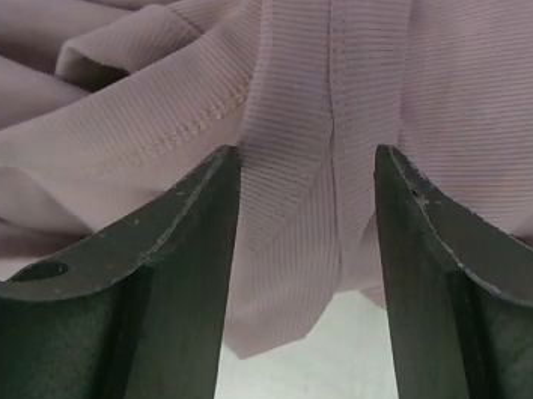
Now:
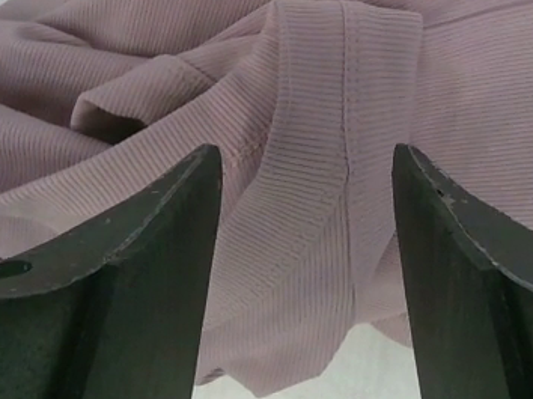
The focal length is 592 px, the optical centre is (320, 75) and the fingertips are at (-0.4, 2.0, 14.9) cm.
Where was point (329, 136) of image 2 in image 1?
[314, 88]
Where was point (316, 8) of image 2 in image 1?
out of view
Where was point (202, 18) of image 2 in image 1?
out of view
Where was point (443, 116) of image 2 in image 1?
[436, 73]
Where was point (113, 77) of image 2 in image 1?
[100, 26]
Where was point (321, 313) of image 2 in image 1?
[306, 278]
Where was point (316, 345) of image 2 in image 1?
[301, 309]
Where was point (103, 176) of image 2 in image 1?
[82, 124]
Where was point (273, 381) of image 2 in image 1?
[256, 343]
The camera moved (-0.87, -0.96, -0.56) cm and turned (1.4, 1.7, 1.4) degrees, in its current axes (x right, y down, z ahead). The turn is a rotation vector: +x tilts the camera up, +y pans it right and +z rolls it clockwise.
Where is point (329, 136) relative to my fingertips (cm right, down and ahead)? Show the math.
In image 1: (314, 88)
Lens distortion: small
Without the rotation = (314, 88) rotated by (-1.4, -1.7, -1.4) degrees = (297, 103)
Shift in y = 103 - 136 = -33 px
Pixels from centre = 103 - 75 = 28 px
Depth = (focal length * move down - pixels from centre * move ahead) / shift = (592 * (-0.96) - 28 * (-0.56)) / (-33) = (-568.32 - (-15.68)) / (-33) = -552.64 / (-33) = 16.7 cm
Right of the camera = (x - centre x) * depth / focal length = (329 - 320) * 16.7 / 592 = 0.3 cm
Down from the camera = (y - centre y) * depth / focal length = (136 - 75) * 16.7 / 592 = 1.7 cm
Offset = (right, down, depth) - fingertips = (0.3, 1.7, 16.7) - (-0.4, 2.0, 14.9) = (0.7, -0.3, 1.8) cm
Between the fingers? maybe
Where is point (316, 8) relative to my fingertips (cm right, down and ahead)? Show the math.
In image 1: out of view, so can't triangulate
Depth by eye ~ 16.8 cm
Right of the camera = (x - centre x) * depth / focal length = (316 - 320) * 16.8 / 592 = -0.1 cm
Down from the camera = (y - centre y) * depth / focal length = (8 - 75) * 16.8 / 592 = -1.9 cm
Offset = (right, down, depth) - fingertips = (-0.1, -1.9, 16.8) - (-0.4, 2.0, 14.9) = (0.3, -3.9, 1.9) cm
Between the fingers? no
